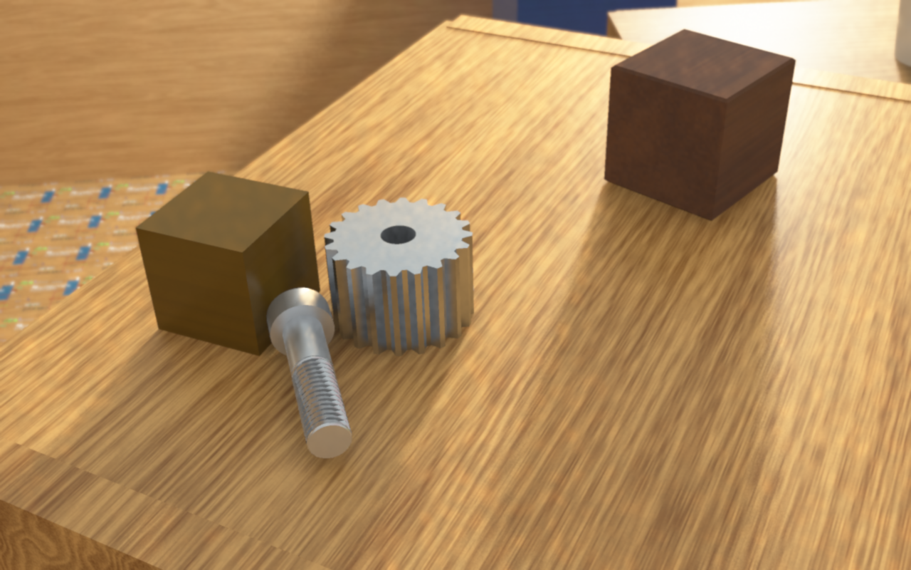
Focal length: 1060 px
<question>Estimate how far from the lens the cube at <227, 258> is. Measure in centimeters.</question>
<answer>Roughly 25 centimeters</answer>
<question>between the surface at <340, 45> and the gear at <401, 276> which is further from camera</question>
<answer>The surface at <340, 45></answer>
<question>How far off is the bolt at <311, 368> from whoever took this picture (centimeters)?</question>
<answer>Roughly 24 centimeters</answer>
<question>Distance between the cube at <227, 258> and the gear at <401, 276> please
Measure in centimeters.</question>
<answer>Roughly 4 centimeters</answer>
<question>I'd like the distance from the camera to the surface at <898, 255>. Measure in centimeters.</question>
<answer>Roughly 29 centimeters</answer>
